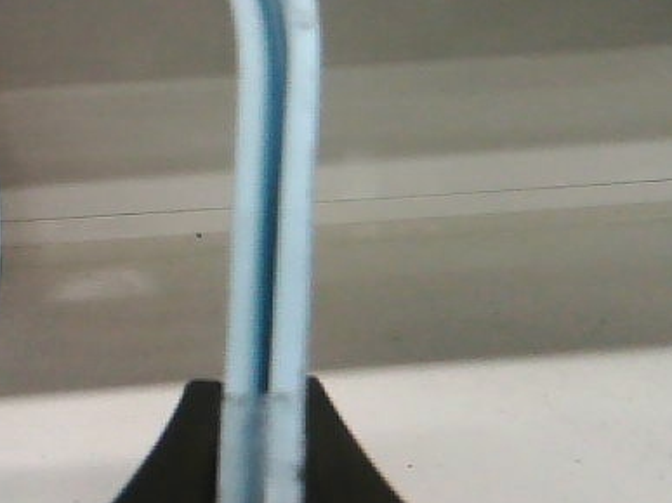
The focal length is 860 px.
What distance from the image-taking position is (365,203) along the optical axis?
2.062 feet

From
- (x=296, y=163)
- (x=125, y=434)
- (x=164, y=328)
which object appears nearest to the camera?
(x=296, y=163)

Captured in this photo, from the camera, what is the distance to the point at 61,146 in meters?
0.580

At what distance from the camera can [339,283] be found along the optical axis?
0.578 meters

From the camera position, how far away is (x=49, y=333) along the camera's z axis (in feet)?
1.708

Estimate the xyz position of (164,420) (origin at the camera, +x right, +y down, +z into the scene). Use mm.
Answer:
(-91, 90, 448)

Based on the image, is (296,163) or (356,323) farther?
(356,323)

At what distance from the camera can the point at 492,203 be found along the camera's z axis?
65.0cm

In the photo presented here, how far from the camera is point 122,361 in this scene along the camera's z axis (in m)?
0.495

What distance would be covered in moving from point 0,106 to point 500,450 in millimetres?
382

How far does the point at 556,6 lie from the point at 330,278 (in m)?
0.229

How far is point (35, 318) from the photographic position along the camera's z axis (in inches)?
21.15

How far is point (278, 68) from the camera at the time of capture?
103 millimetres

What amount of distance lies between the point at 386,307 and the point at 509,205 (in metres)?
0.158

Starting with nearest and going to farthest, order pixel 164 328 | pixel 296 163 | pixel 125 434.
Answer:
pixel 296 163 → pixel 125 434 → pixel 164 328

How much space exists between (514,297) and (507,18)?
18.0 cm

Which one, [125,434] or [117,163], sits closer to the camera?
[125,434]

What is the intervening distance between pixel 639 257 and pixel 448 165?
145mm

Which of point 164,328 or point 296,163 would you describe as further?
point 164,328

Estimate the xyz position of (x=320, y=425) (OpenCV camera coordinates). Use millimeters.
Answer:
(-2, 19, 95)

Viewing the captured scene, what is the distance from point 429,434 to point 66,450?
0.604ft

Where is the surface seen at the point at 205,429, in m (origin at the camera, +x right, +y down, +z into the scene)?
(-0.014, 0.019, 0.092)

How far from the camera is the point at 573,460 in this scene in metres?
0.432
